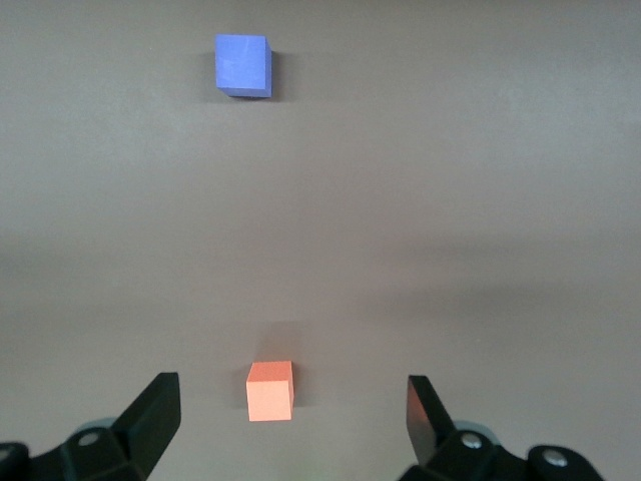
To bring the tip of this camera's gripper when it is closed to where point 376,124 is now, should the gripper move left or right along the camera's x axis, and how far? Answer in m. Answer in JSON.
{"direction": "right", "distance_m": 0.083}

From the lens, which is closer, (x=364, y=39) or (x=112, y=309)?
(x=364, y=39)

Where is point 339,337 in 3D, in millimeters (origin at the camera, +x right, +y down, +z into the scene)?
(24, 145, 590)

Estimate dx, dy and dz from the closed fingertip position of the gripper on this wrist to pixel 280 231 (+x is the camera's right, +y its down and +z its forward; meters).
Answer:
(-0.050, -0.074, 0.394)

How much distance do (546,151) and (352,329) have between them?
14.84 inches

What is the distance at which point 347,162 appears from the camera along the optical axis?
540 millimetres

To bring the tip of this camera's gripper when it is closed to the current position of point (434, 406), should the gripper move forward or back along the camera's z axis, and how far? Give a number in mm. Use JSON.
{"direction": "back", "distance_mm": 41}

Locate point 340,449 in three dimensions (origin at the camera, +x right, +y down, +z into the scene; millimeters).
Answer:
(28, 339, 630)

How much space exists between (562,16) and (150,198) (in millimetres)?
609

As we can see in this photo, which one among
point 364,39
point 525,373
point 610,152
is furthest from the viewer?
point 525,373

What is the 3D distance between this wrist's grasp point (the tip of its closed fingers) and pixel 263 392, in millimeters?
418

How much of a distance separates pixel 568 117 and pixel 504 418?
46.8 centimetres

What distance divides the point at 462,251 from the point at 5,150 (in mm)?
656

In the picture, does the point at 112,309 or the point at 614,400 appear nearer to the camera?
the point at 112,309

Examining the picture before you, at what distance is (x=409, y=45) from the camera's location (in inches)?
20.14

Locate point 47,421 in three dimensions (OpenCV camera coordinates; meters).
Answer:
(-0.438, 0.285, 0.610)

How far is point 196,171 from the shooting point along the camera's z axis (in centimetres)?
53.9

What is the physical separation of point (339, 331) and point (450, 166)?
28.9 centimetres

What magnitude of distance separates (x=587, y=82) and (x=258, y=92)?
17.48 inches

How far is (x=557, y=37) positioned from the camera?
51.2 cm

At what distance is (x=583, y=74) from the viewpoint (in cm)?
52.2

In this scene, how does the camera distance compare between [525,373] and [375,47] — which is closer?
[375,47]

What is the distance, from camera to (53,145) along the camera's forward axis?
529 millimetres

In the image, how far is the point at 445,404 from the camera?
2.019ft

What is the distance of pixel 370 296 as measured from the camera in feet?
1.90

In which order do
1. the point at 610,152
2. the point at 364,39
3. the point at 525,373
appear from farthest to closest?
the point at 525,373
the point at 610,152
the point at 364,39

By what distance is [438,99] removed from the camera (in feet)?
1.72
